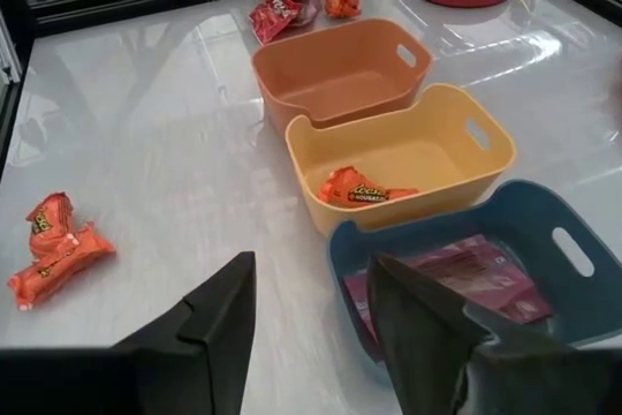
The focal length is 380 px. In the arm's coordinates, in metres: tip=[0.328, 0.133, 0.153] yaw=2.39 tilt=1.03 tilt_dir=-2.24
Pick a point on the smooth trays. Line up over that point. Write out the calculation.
Smooth trays: pixel (497, 150)
Spot straight below the gripper: (331, 392)
Offset right in the image ≈ 0.135 m
Offset up in the image ≈ 0.151 m
Image right, in the arm's axes = (cos(yaw), sin(yaw)) = (cos(2.39), sin(2.39)) = (-0.731, 0.683)
Image up, in the arm's axes = (-sin(yaw), cos(yaw)) = (-0.683, -0.731)
Move = offset right × image right + offset up × image up = 0.135 × (-0.731, 0.683) + 0.151 × (-0.683, -0.731) = (-0.202, -0.018) m
New position = tip + move = (0.328, 0.133) + (-0.202, -0.018) = (0.126, 0.115) m
Length of the move = √((-0.202)² + (-0.018)²) = 0.203 m
Lined up already (within 0.02 m)? 0.203 ≥ 0.02, so no
